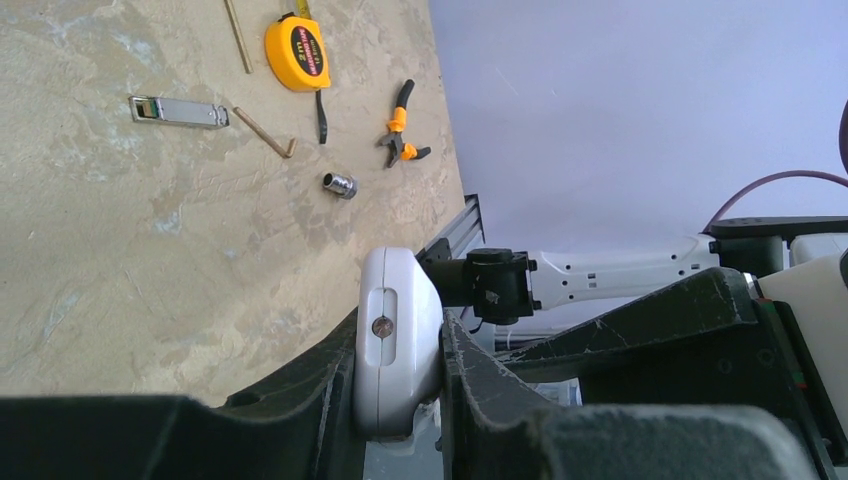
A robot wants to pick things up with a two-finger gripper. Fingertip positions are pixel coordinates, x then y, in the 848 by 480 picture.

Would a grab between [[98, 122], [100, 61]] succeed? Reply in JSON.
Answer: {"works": false, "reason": "misses"}

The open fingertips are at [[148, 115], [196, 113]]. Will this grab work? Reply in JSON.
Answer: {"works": false, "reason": "too_narrow"}

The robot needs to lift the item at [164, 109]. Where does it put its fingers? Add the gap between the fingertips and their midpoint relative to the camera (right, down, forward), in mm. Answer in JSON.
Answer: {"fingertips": [[177, 85], [188, 144]], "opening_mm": 36, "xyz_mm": [-153, -80, 264]}

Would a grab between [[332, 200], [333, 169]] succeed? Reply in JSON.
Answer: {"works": true}

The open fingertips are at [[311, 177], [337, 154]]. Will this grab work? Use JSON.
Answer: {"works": false, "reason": "slips"}

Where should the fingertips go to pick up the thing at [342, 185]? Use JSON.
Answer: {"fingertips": [[334, 205], [336, 168]]}

